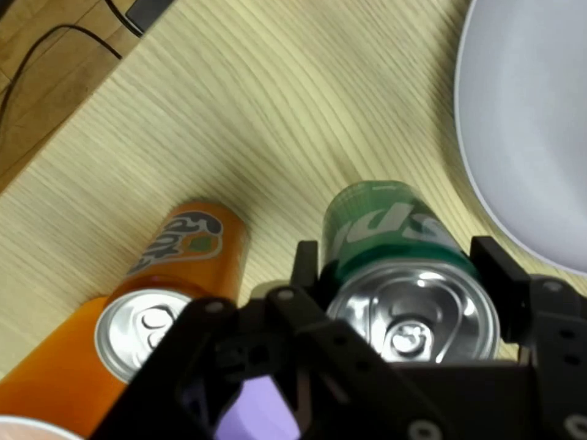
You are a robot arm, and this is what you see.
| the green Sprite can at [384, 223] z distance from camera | 154 mm |
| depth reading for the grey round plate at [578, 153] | 263 mm |
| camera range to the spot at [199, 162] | 272 mm |
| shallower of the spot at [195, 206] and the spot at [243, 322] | the spot at [243, 322] |
